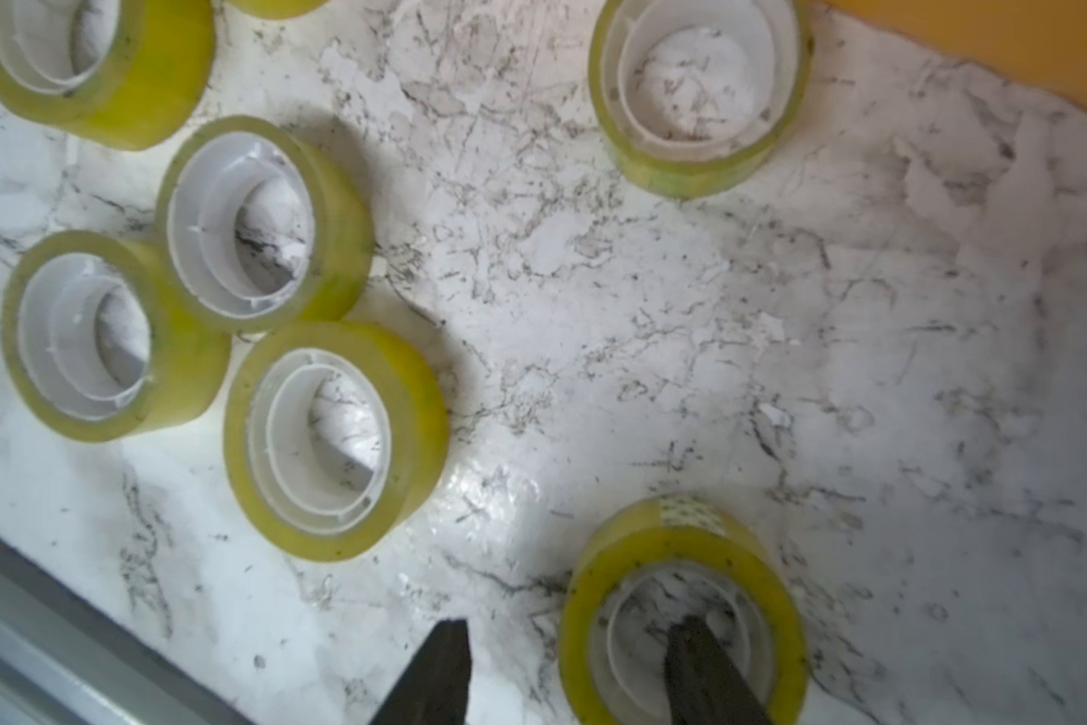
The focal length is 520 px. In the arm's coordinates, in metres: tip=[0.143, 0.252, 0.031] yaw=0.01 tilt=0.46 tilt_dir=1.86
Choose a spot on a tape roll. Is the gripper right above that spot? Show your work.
Tape roll: at (678, 540)
Spot straight below the gripper: (579, 640)
Error right in the image ≈ 0.019 m
Error up in the image ≈ 0.020 m
Image right, in the arm's axes = (cos(yaw), sin(yaw)) = (cos(0.01), sin(0.01)) = (1.000, 0.010)
Image up, in the arm's axes = (-sin(yaw), cos(yaw)) = (-0.010, 1.000)
Move = error right × image right + error up × image up = 0.019 × (1.000, 0.010) + 0.020 × (-0.010, 1.000) = (0.019, 0.020) m
Goal = tip + move = (0.143, 0.252) + (0.019, 0.020) = (0.162, 0.272) m
Length of the move = √(0.019² + 0.020²) = 0.028 m
Lined up (within 0.02 m)? 0.028 ≥ 0.02, so no
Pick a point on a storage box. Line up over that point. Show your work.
Storage box: at (1045, 3)
Spot straight below the gripper: (579, 640)
Error right in the image ≈ 0.088 m
Error up in the image ≈ 0.116 m
Image right, in the arm's axes = (cos(yaw), sin(yaw)) = (cos(0.01), sin(0.01)) = (1.000, 0.010)
Image up, in the arm's axes = (-sin(yaw), cos(yaw)) = (-0.010, 1.000)
Move = error right × image right + error up × image up = 0.088 × (1.000, 0.010) + 0.116 × (-0.010, 1.000) = (0.087, 0.117) m
Goal = tip + move = (0.143, 0.252) + (0.087, 0.117) = (0.230, 0.369) m
Length of the move = √(0.087² + 0.117²) = 0.146 m
Lined up before moving (within 0.02 m)? 0.146 ≥ 0.02, so no
